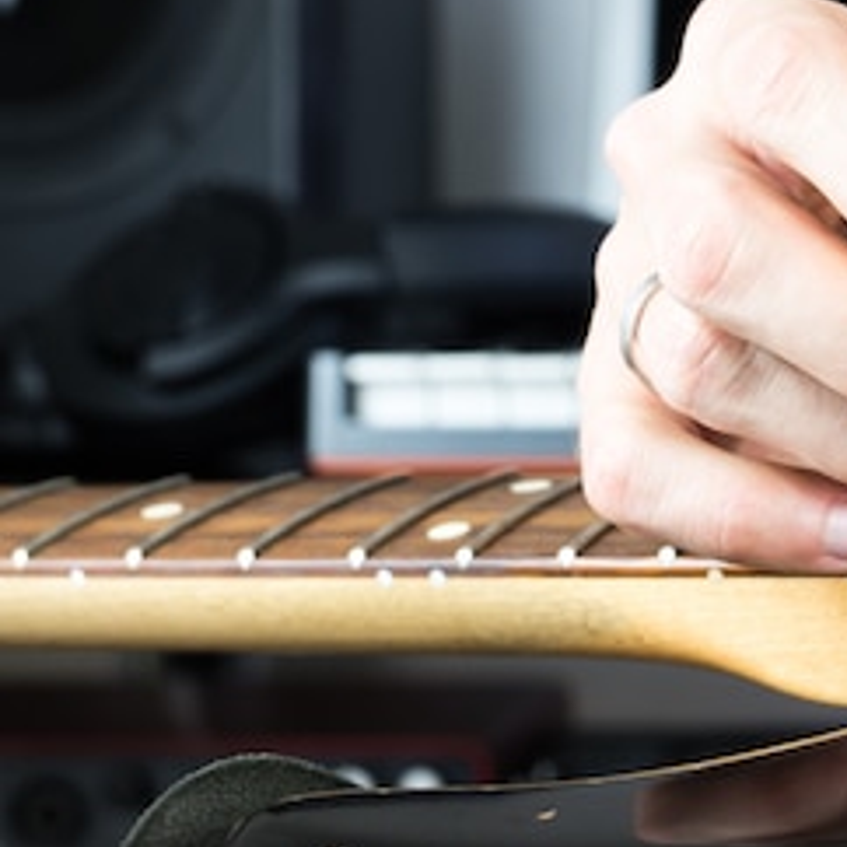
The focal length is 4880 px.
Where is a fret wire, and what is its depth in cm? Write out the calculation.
Position in the image: (211, 512)
Edges: (131, 551), (302, 474)
Size in pixels = sqrt((302 - 131)**2 + (551 - 474)**2) = 188 px
Physical size ~ 2.9 cm
Depth = focal length * physical size / size in pixels = 4880 * 2.9 / 188 = 75.3 cm
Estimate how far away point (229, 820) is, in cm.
59.5
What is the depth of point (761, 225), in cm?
67.4
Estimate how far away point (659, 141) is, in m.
0.704
